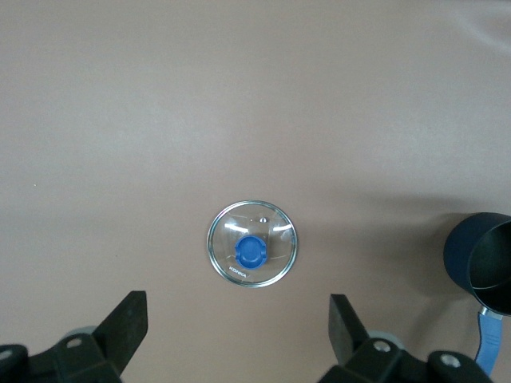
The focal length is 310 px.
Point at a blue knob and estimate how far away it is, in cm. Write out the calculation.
Position in the image: (251, 247)
Edge pixels: (250, 235), (250, 268)
Apparent size = 268 - 235 = 33 px
Real size ≈ 5.8 cm
Distance = focal length * real size / apparent size = 310 * 5.8 / 33 = 54.5 cm
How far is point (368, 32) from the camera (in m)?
0.55
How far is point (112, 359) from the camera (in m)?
0.12
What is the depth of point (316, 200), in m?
0.58
